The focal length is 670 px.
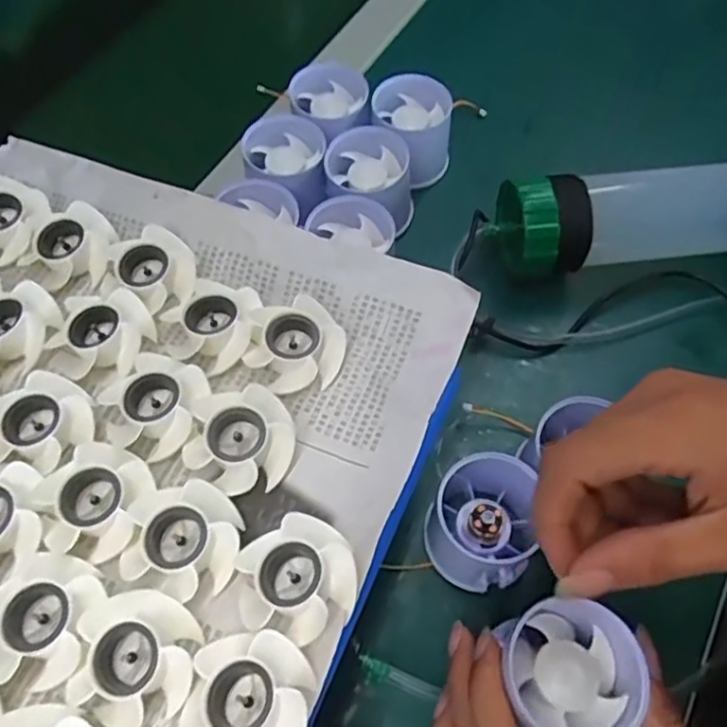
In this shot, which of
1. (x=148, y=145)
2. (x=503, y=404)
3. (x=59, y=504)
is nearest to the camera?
(x=59, y=504)

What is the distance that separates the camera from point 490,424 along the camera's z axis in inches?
14.78

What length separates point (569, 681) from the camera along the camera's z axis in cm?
24.8

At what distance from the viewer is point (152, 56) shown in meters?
1.244

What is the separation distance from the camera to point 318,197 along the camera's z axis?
1.305 feet

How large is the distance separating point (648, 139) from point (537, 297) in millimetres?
830

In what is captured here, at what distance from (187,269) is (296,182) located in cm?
11.4

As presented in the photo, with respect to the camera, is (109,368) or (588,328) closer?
(109,368)

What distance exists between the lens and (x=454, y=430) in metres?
0.379

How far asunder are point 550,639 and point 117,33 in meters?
1.262

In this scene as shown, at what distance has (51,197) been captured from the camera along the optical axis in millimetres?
344

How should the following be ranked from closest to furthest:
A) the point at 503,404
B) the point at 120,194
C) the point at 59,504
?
1. the point at 59,504
2. the point at 120,194
3. the point at 503,404

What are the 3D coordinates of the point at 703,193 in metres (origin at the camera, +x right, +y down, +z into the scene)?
(0.207, -0.104, 0.402)

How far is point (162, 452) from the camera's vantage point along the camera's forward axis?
27.6cm

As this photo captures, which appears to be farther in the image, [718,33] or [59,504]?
[718,33]

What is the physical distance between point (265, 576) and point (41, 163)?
0.249 meters

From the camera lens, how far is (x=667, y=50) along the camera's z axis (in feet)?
2.761

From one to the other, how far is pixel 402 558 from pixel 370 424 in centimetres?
9.5

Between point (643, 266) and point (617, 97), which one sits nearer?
point (643, 266)

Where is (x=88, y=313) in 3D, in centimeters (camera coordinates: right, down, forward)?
(-12.0, -2.2, 29.4)

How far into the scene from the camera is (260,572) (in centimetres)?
24.0

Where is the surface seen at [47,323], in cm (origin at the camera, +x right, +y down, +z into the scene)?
(-14.2, -1.8, 30.4)

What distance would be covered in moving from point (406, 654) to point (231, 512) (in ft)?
0.398
